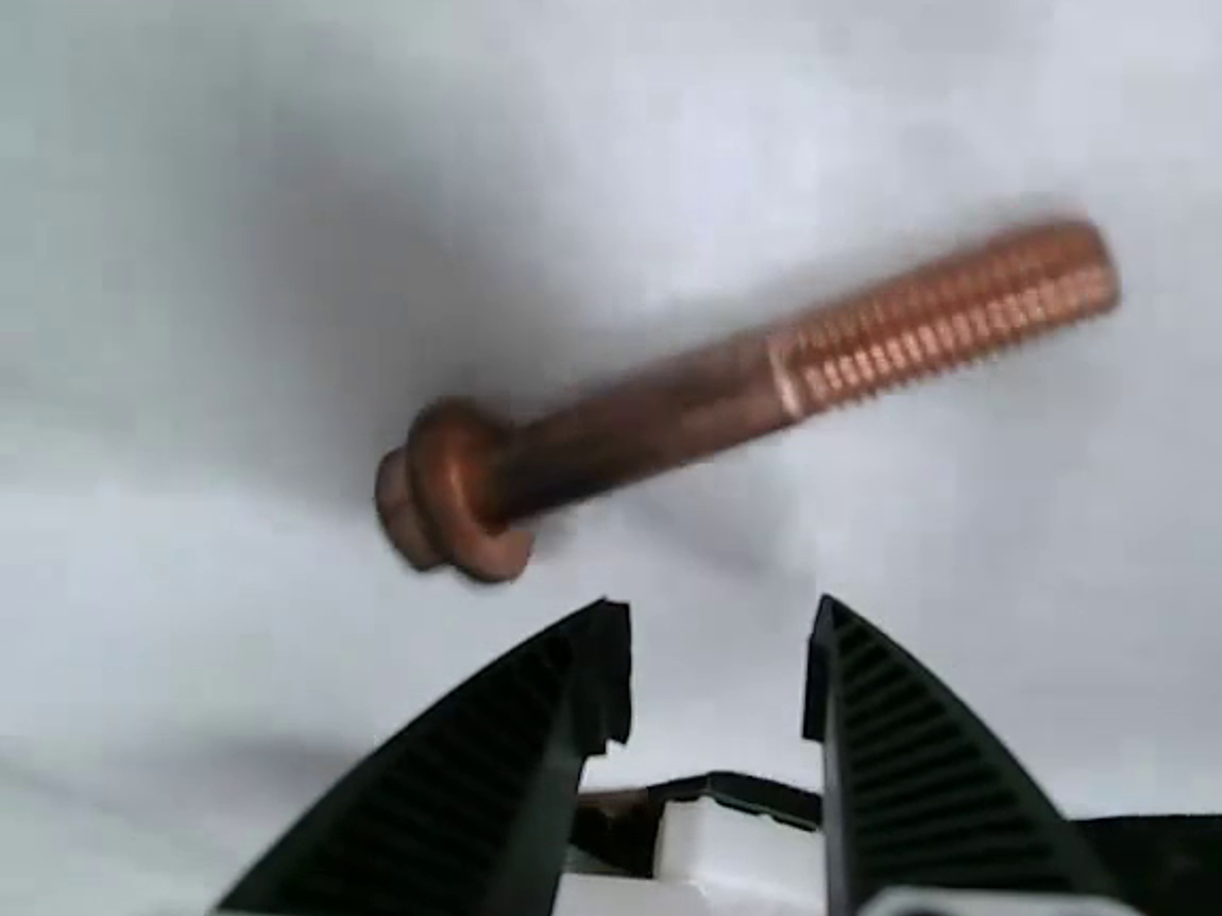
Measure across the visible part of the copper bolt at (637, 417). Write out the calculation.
Physical size ≈ 9.4 cm
Edge pixels: (386, 530), (1078, 219)
Size in the image = sqrt((1078 - 386)^2 + (530 - 219)^2) = 759 px
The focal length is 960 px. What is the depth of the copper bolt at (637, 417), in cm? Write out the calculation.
Distance = focal length * physical size / size in the image = 960 * 9.4 / 759 = 11.9 cm
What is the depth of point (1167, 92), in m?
0.088
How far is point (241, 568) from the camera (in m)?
0.157
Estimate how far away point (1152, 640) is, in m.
0.156
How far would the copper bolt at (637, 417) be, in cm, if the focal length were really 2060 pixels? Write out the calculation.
Distance = focal length * physical size / size in the image = 2060 * 9.4 / 759 = 25.5 cm
